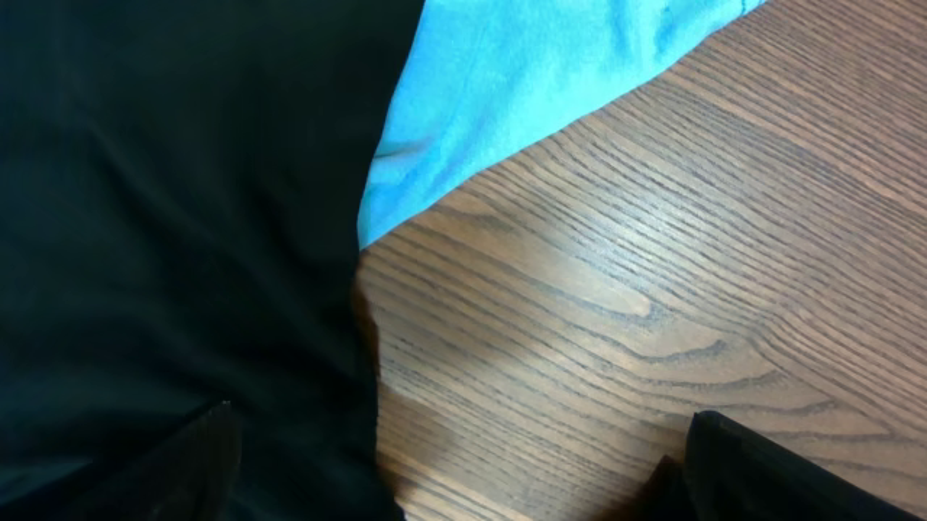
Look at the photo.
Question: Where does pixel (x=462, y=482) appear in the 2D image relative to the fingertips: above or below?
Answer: Below.

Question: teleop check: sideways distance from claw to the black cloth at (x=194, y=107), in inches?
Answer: 4.4 inches left.

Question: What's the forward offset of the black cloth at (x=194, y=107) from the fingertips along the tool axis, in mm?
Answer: 129 millimetres.

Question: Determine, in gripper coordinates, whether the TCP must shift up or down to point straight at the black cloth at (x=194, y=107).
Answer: Up.

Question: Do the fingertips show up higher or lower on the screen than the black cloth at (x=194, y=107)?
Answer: Lower.

